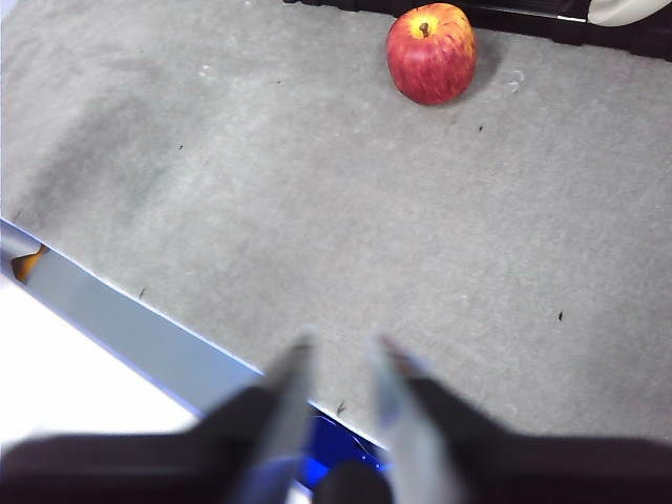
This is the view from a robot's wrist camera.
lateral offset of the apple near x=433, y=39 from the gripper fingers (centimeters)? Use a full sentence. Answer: Lining my fingers up with the apple near x=433, y=39 takes a sideways move of 6.8 centimeters right.
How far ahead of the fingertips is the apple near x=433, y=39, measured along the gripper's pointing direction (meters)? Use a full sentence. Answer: The forward distance from the fingertips along the approach axis to the apple near x=433, y=39 is 0.278 meters.
